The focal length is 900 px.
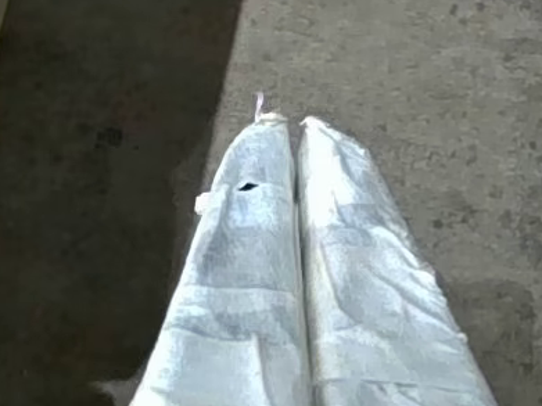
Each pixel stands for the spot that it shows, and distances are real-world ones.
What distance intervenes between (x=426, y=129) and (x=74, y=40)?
266 mm

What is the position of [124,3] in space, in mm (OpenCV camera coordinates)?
(-109, -147, 657)

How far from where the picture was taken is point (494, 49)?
2.257 ft

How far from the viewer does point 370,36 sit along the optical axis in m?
0.677

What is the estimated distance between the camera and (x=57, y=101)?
0.640m

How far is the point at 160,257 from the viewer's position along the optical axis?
24.90 inches

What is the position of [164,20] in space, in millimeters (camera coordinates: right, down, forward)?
(-80, -135, 659)

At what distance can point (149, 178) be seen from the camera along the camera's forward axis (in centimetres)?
64.0

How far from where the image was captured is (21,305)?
61.6 cm

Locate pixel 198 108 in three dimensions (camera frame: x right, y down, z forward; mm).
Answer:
(-54, -68, 653)

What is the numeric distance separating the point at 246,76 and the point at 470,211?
191mm

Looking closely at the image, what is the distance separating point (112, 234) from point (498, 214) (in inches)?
11.02

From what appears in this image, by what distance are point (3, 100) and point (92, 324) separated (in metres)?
0.173

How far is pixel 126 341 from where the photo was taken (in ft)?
2.041

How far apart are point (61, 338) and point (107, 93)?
0.584 feet

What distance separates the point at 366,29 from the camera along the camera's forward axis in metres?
0.678

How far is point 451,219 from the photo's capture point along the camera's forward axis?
26.17 inches
